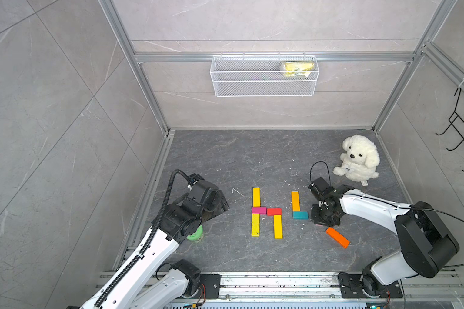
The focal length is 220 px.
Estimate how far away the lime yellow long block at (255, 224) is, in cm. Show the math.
Edge pixels: (255, 213), (255, 235)
Real size ≈ 8.8 cm
Apparent size = 235 - 213 = 22 px
Distance = focal length · real size / apparent size = 220 · 8.8 / 22 = 88.0 cm
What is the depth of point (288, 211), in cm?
92.5
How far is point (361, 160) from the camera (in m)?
0.907
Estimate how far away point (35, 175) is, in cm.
54.7
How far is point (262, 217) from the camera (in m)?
0.907
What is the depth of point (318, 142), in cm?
117.2
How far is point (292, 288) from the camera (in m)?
0.759
